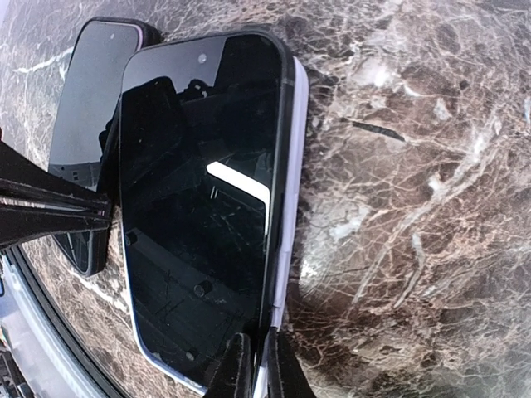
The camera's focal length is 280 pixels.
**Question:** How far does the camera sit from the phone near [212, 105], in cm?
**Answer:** Looking through the camera, the phone near [212, 105] is about 8 cm away.

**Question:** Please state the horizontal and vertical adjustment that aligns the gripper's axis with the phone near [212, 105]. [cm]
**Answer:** In the wrist camera view, aligning the jaws with the phone near [212, 105] takes a move of 1 cm left and 8 cm up.

